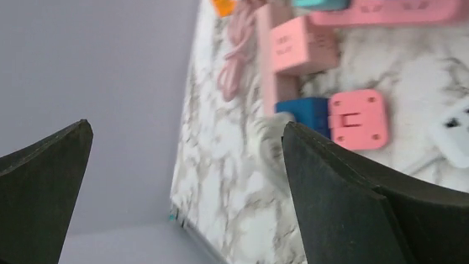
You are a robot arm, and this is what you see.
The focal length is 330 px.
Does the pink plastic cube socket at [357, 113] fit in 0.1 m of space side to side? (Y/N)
Y
